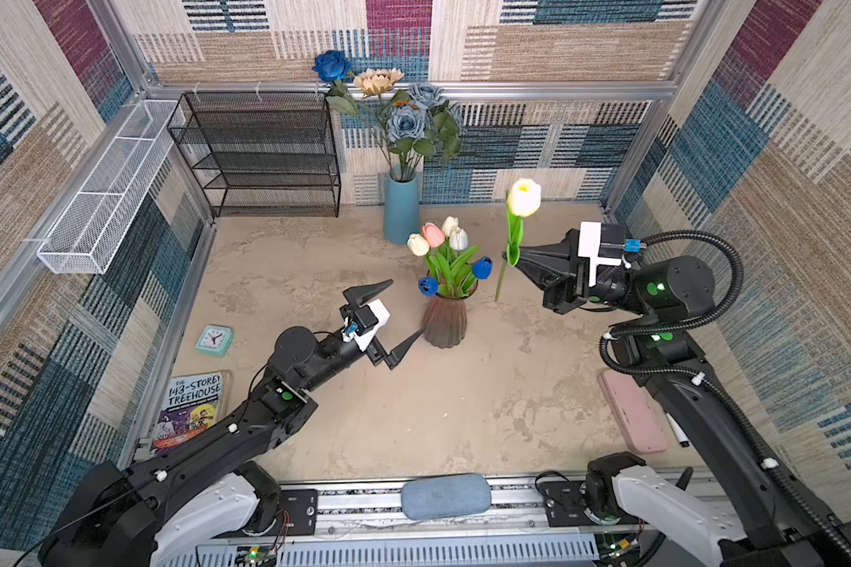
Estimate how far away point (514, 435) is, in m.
0.836
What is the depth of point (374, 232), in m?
1.179
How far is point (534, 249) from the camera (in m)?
0.544
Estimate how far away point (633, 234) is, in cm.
118.7
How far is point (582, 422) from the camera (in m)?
0.851
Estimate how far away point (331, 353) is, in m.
0.644
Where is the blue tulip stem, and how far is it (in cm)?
(429, 286), 71.5 cm
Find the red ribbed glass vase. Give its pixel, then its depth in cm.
(445, 321), 98.6 cm
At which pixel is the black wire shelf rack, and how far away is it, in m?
(254, 153), 1.130 m
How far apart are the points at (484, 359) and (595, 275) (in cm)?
47.5
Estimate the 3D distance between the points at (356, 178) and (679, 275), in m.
0.881
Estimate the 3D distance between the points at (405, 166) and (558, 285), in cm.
56.0
